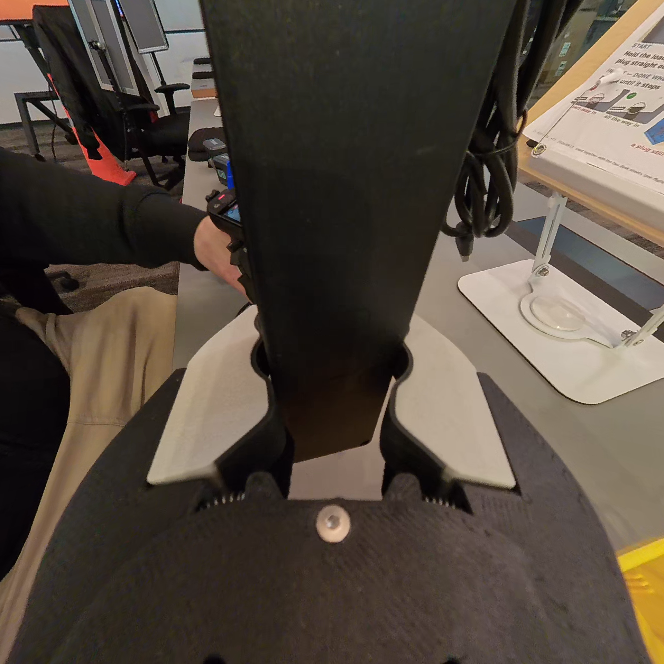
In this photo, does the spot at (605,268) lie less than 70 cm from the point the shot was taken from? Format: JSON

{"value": true}

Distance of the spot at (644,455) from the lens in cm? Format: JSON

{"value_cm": 26.2}

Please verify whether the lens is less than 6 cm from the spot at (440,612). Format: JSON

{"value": true}

